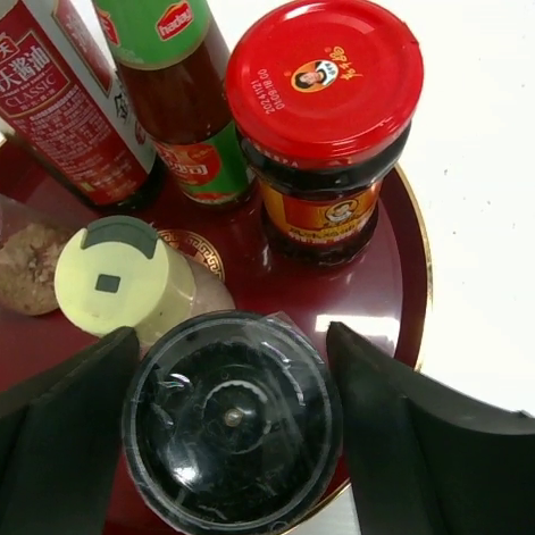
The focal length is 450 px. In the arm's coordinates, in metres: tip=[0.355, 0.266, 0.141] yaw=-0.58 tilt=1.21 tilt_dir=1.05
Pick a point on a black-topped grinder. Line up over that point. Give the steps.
Black-topped grinder: pixel (230, 420)
Where the gripper would land: (231, 334)
Error right in the image: about 0.006 m
Error up in the image: about -0.028 m
Image right, in the arm's axes = (cos(yaw), sin(yaw)) = (cos(-0.58), sin(-0.58)) = (0.836, -0.548)
Image up, in the arm's axes = (-sin(yaw), cos(yaw)) = (0.548, 0.836)
Move = error right * image right + error up * image up = 0.006 * (0.836, -0.548) + (-0.028) * (0.548, 0.836) = (-0.010, -0.027) m
Target = tip + move = (0.355, 0.266) + (-0.010, -0.027) = (0.345, 0.239) m
Length of the move = sqrt((-0.010)^2 + (-0.027)^2) = 0.029 m
Lined up before the move (within 0.02 m)? 0.029 >= 0.02, so no
